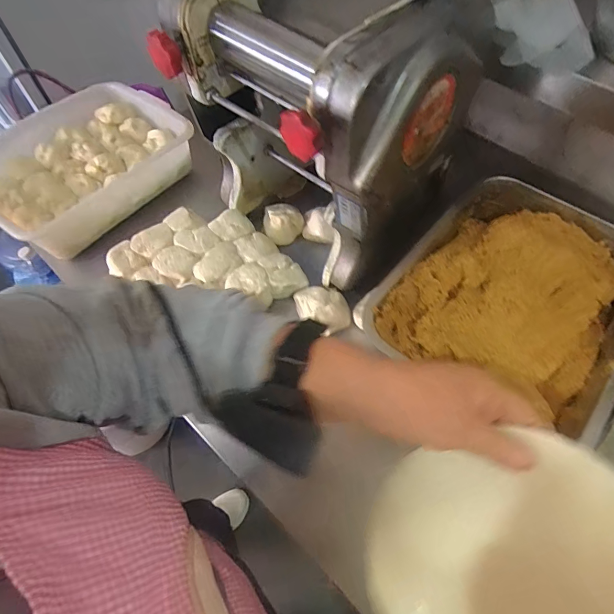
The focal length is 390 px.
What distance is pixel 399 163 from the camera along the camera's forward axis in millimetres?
418

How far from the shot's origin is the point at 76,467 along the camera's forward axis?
231mm

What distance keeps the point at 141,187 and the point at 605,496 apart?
71.8 centimetres

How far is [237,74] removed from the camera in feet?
1.583

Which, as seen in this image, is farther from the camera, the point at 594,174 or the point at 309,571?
the point at 309,571

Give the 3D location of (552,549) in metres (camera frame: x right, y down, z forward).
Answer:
(0.141, 0.139, 0.219)

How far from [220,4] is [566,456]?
546mm

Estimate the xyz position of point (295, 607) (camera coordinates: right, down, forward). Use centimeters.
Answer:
(-3.0, 81.2, 105.9)

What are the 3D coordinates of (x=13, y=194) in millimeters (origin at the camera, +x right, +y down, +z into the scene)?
(-494, -191, 686)

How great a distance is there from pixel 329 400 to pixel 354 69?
11.01 inches

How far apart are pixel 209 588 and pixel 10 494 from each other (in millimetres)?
131

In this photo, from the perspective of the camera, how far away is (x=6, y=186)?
68.8cm

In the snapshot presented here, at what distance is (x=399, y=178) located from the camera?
1.446ft

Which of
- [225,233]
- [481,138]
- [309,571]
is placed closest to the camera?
[225,233]

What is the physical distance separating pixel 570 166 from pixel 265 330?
30.94 inches

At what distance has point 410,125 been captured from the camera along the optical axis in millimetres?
388

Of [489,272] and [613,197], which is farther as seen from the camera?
[613,197]

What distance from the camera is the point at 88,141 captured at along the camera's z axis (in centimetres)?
74.3

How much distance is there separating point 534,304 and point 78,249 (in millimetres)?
712

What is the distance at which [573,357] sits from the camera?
0.455 m

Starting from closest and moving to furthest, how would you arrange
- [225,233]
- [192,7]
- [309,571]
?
[192,7] < [225,233] < [309,571]

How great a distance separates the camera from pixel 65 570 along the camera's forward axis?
0.177 m
